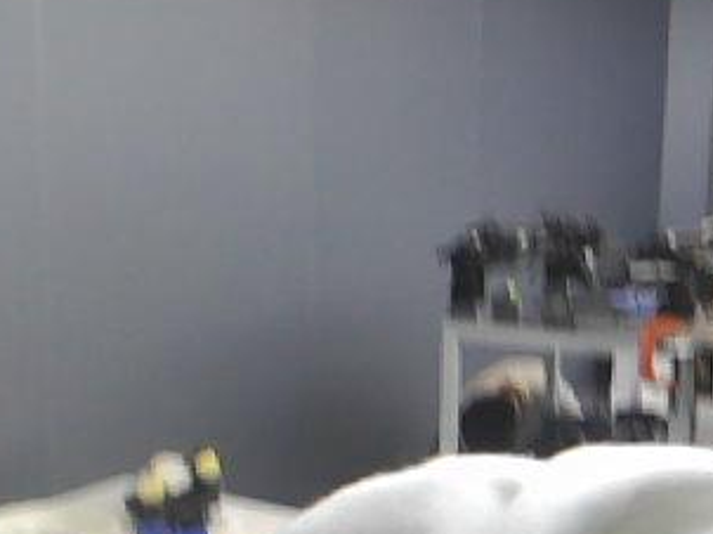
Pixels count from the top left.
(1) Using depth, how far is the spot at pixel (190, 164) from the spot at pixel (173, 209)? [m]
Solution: Approximately 0.12 metres.
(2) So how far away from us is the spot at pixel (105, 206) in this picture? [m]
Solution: Approximately 2.68 metres.
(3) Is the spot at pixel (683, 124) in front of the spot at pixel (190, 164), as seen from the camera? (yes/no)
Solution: No.
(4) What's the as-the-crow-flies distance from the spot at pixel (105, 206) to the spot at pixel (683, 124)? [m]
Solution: Approximately 2.89 metres.
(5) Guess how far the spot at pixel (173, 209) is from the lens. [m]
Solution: Approximately 2.83 metres.
